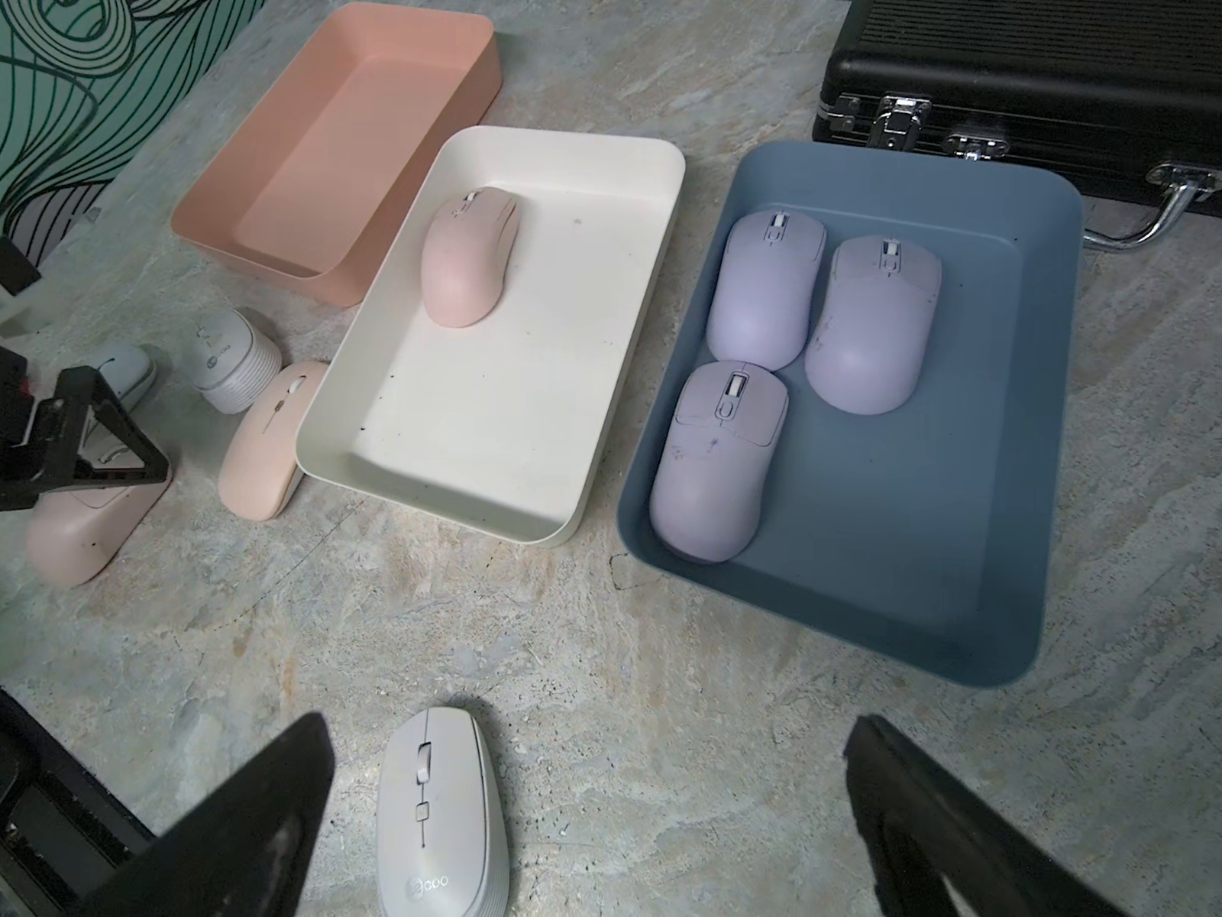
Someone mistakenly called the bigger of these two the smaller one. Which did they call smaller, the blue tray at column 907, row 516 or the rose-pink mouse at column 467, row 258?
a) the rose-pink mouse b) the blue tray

b) the blue tray

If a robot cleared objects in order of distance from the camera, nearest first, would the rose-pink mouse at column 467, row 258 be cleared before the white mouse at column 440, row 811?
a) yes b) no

b) no

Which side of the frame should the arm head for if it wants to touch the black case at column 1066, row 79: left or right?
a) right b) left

a) right

